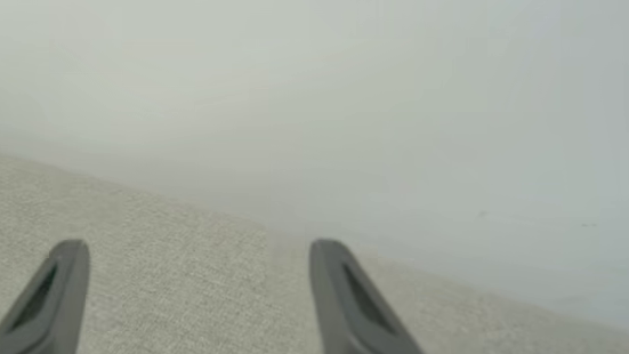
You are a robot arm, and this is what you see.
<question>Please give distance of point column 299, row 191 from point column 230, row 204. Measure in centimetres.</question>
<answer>7.4 cm or so.</answer>
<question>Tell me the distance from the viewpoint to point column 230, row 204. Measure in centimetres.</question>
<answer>Approximately 54.5 cm.</answer>
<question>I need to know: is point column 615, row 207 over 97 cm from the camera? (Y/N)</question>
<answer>N.</answer>
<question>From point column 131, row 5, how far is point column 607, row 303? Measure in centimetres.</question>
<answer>Approximately 46.6 cm.</answer>
